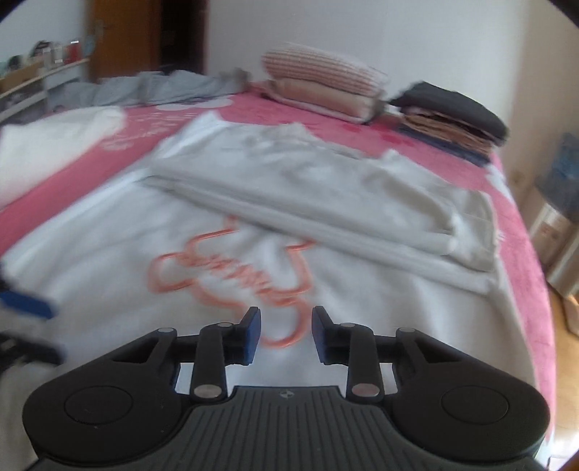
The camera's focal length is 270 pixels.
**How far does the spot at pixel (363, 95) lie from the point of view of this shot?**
51.9 cm

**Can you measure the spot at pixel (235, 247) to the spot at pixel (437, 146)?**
51.7 cm

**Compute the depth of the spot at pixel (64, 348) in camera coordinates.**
14.0 cm

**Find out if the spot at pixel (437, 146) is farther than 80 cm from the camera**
nope

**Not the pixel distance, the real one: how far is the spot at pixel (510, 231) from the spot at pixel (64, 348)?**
53.0 cm

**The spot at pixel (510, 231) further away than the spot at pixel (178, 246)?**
yep

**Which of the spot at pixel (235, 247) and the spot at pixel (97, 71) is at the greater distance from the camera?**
the spot at pixel (97, 71)

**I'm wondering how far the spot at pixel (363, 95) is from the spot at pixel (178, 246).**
52.0 cm

